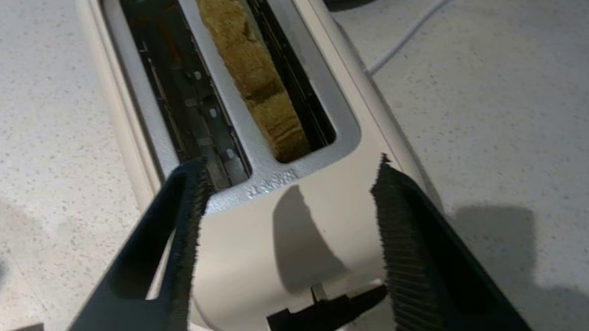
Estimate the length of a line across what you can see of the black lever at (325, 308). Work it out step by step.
True size ≈ 1.9 cm
Edges: (315, 287), (336, 329)
Size in pixels = √((336 − 315)² + (329 − 287)²) = 47 px
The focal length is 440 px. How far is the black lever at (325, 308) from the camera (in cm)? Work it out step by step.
Distance = focal length × true size / size in pixels = 440 × 1.9 / 47 = 17.8 cm
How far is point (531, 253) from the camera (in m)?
0.335
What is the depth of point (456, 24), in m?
0.397
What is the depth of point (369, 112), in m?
0.180
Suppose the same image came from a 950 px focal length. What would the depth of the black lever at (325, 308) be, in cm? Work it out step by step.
Distance = focal length × true size / size in pixels = 950 × 1.9 / 47 = 38.4 cm
